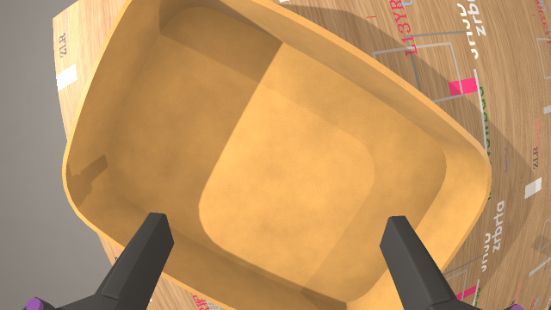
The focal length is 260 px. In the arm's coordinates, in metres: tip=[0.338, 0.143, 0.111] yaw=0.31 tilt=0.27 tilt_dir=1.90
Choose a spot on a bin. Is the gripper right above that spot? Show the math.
Bin: pixel (265, 156)
Spot straight below the gripper: (279, 156)
Gap right in the picture ≈ -0.012 m
Gap up in the picture ≈ 0.000 m
Picture right, in the arm's axes = (cos(yaw), sin(yaw)) = (cos(0.31), sin(0.31)) = (0.952, 0.305)
Picture up, in the arm's axes = (-sin(yaw), cos(yaw)) = (-0.305, 0.952)
Move = gap right × picture right + gap up × picture up = -0.012 × (0.952, 0.305) + 0.000 × (-0.305, 0.952) = (-0.011, -0.004) m
New position = tip + move = (0.338, 0.143) + (-0.011, -0.004) = (0.327, 0.139) m
Distance to move = √((-0.011)² + (-0.004)²) = 0.012 m
Lined up (within 0.02 m)? 0.012 < 0.02, so yes
